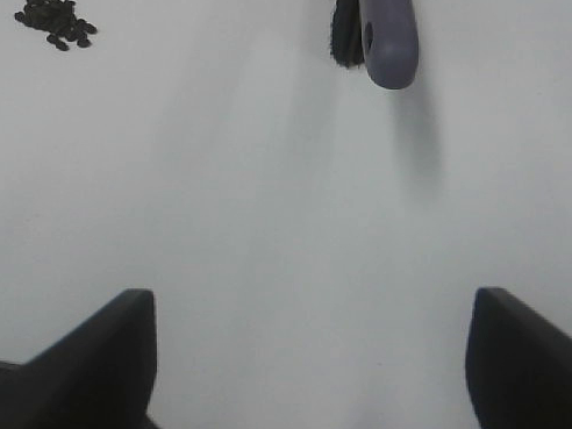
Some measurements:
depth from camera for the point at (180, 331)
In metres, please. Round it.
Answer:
0.36 meters
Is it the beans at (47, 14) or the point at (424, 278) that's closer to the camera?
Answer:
the point at (424, 278)
